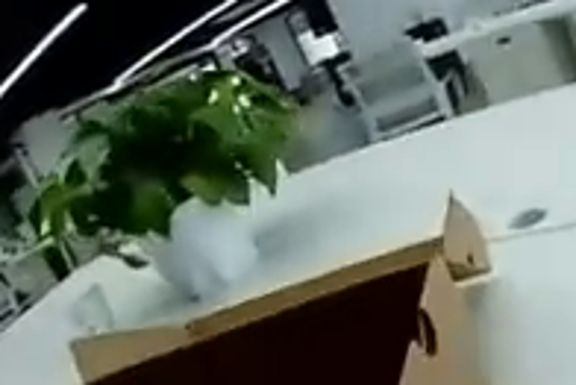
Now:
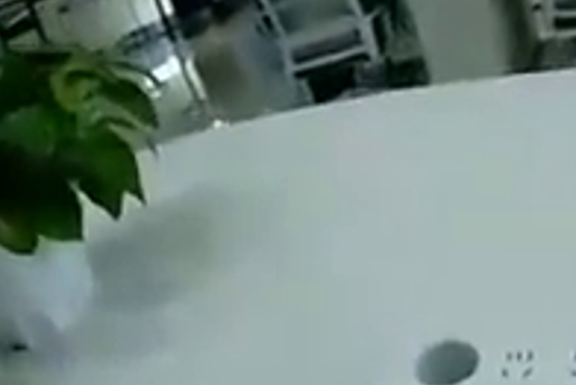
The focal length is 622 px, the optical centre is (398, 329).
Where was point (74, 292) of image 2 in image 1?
[239, 255]
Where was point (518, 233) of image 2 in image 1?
[572, 161]
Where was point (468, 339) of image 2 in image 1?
[542, 206]
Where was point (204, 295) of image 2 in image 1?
[347, 238]
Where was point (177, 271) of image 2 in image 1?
[322, 234]
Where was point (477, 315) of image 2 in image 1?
[551, 200]
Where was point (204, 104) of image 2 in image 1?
hidden
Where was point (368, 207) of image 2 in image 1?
[464, 172]
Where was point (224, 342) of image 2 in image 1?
[370, 252]
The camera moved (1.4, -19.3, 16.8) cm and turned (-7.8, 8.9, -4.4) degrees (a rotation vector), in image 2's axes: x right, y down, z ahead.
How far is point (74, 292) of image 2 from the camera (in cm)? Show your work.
Match in image 1: (239, 255)
Lens distortion: too large to triangulate
Depth ≈ 59.8 cm
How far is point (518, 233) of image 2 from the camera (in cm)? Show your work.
Match in image 1: (572, 161)
Lens distortion: too large to triangulate
Depth ≈ 49.6 cm
